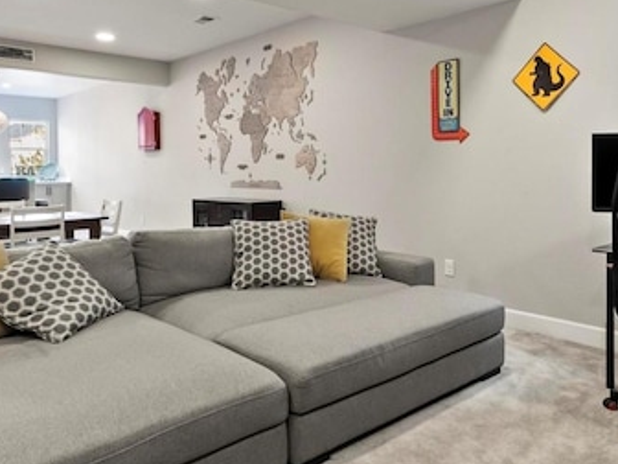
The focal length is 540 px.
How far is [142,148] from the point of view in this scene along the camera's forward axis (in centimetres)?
748

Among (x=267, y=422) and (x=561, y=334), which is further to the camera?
(x=561, y=334)

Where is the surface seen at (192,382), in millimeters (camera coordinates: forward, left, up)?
(1830, 383, -484)

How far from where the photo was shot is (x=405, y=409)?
2.43 m

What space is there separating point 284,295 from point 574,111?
83.0 inches

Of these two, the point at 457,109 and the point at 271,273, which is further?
the point at 457,109

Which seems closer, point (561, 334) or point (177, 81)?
point (561, 334)

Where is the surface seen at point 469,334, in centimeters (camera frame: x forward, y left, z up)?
(267, -78, -48)

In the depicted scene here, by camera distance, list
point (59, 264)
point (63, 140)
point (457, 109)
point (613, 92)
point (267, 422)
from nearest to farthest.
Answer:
point (267, 422) < point (59, 264) < point (613, 92) < point (457, 109) < point (63, 140)

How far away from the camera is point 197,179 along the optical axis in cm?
658

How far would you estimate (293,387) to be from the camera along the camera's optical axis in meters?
2.00

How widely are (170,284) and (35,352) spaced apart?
92 cm

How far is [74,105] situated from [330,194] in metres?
6.35

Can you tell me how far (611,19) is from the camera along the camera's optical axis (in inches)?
120

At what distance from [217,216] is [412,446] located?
12.0ft

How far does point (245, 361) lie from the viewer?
205 cm

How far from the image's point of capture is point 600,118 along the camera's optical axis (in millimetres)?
3165

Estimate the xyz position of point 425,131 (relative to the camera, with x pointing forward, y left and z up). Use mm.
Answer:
(4098, -904, 784)

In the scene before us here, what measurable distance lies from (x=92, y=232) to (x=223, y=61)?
94.4 inches

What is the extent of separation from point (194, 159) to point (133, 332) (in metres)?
4.58

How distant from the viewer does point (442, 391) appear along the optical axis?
102 inches

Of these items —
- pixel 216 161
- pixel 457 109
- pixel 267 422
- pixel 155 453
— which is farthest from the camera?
pixel 216 161

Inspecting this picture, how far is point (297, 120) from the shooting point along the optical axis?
17.0ft
